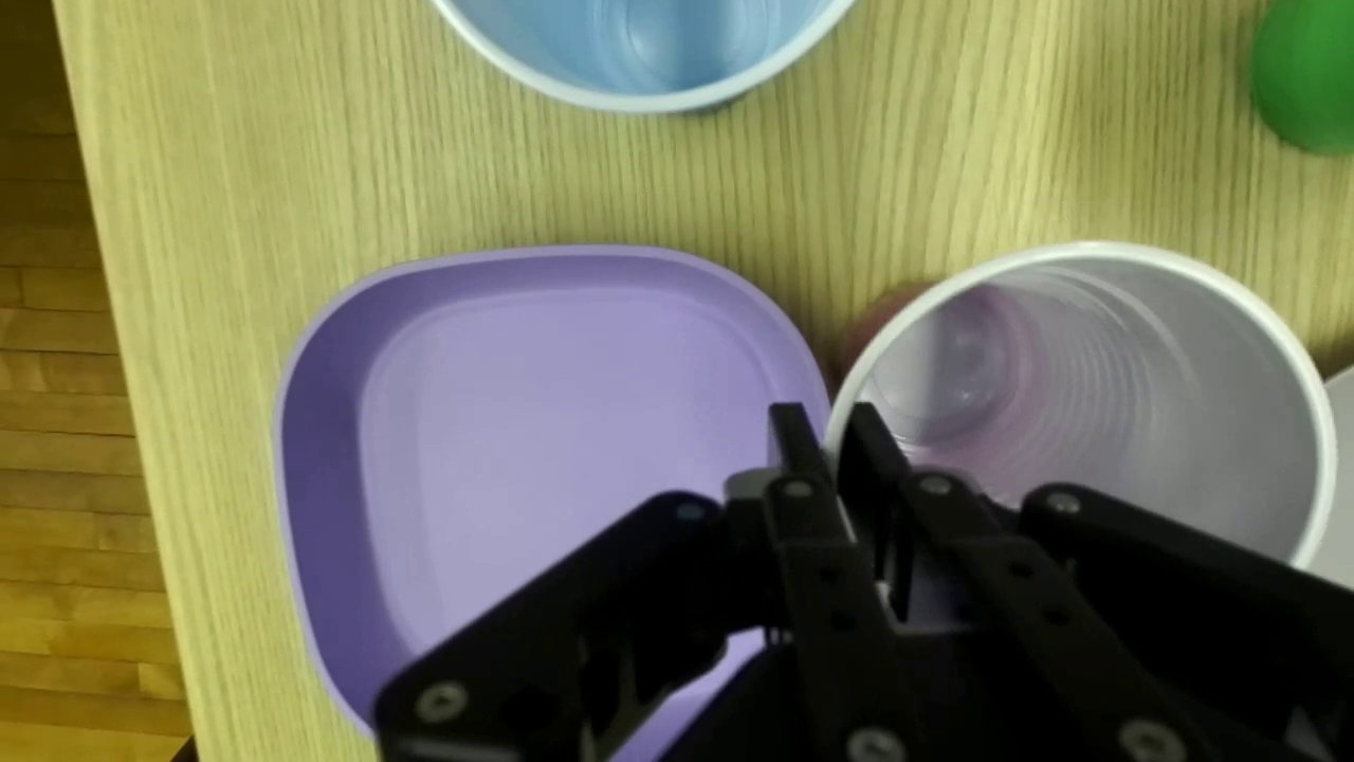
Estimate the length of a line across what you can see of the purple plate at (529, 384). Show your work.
Physical size ≈ 17.6 cm
Edges: (289, 554), (721, 269)
Size in the image = √((721 − 289)² + (554 − 269)²) = 518 px
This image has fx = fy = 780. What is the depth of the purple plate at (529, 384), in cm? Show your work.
Depth = focal length × physical size ÷ size in the image = 780 × 17.6 ÷ 518 = 26.5 cm
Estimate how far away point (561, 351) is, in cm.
27.0
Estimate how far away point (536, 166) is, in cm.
26.4
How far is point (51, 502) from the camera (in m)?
1.172
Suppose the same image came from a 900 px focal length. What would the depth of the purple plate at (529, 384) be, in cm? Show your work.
Depth = focal length × physical size ÷ size in the image = 900 × 17.6 ÷ 518 = 30.6 cm
